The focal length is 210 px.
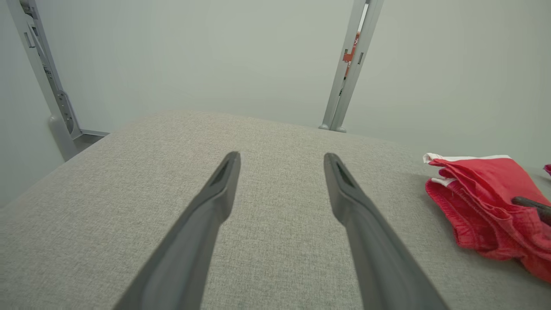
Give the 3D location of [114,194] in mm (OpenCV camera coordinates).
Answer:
(-185, 53, 236)

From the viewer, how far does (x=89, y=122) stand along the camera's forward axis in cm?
81.0

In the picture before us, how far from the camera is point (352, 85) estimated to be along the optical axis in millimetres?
698

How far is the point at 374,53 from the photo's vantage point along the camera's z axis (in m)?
0.643

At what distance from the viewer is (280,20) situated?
24.05 inches

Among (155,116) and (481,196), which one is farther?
(155,116)

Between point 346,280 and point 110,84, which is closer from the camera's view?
point 346,280

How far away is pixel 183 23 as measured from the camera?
62.4cm

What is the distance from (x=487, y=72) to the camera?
643mm

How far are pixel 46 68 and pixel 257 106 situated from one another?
0.754 metres

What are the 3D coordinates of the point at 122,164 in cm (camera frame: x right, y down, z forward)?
(-20.7, 2.2, 28.0)

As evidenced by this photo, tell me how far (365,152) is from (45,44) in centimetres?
103.8

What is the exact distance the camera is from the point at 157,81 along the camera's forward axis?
28.20 inches

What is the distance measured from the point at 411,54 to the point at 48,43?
1.177 metres

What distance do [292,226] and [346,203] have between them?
6.26 inches

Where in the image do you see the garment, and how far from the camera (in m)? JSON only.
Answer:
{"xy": [482, 194], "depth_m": 0.216}

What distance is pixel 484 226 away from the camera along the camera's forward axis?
0.203 metres

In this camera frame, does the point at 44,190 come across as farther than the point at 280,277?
Yes
